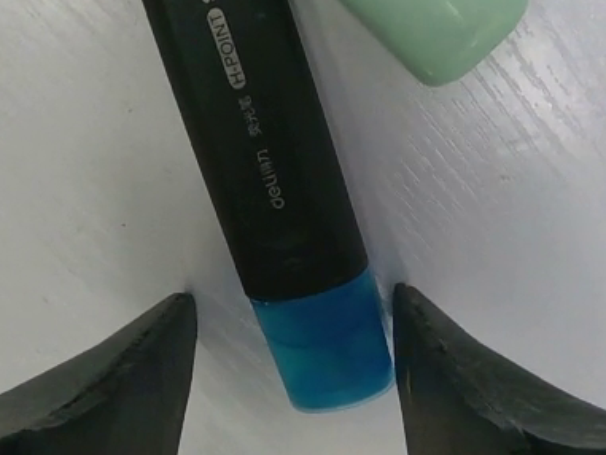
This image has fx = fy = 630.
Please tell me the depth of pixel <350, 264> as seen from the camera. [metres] 0.129 m
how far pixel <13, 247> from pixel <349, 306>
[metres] 0.079 m
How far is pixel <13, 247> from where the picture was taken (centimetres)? 14.6 cm
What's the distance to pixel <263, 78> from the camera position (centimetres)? 11.2 cm
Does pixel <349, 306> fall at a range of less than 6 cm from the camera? no
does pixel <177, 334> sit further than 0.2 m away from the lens no
